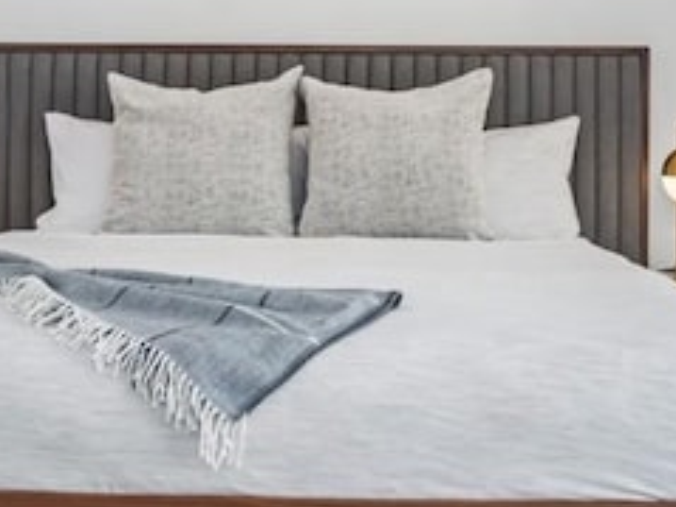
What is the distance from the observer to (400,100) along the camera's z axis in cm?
353

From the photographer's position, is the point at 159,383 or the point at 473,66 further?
the point at 473,66

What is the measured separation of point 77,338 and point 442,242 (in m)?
1.35

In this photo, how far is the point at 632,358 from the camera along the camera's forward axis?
2007 millimetres

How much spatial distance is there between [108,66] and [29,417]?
89.2 inches

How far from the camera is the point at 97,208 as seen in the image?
365cm

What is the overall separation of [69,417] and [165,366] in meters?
0.17

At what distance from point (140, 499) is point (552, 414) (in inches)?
26.0

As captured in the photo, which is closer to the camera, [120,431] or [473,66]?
[120,431]

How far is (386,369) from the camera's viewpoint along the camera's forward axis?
200 centimetres

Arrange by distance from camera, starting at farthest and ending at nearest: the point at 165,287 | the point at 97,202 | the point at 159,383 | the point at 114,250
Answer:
the point at 97,202 → the point at 114,250 → the point at 165,287 → the point at 159,383

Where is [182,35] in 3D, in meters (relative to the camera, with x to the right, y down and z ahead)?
(-0.53, -0.74, 4.13)

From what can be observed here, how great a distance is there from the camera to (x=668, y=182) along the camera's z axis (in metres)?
3.71

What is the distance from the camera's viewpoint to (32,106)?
159 inches

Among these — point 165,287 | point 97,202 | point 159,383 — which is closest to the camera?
point 159,383

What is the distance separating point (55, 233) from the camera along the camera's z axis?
3435 mm

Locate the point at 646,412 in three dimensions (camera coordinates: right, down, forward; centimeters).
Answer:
(48, 25, 195)

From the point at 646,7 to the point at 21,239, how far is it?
2218 mm

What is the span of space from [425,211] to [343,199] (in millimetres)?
230

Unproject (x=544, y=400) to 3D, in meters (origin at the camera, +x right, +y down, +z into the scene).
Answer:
(0.32, 0.23, 1.96)

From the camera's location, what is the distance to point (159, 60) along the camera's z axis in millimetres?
4045

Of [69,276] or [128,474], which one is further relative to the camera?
[69,276]

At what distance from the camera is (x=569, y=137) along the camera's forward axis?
381 cm
